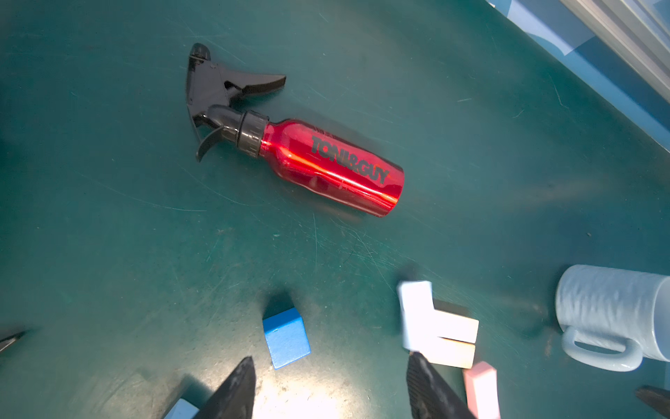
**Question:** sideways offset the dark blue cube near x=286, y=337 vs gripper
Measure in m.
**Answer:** Left 0.032 meters.

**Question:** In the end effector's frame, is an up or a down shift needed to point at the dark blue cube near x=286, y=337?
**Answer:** Down.

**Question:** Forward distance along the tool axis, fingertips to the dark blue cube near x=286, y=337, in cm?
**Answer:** 6.6 centimeters.

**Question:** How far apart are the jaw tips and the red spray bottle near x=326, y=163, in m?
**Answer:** 0.128 meters.

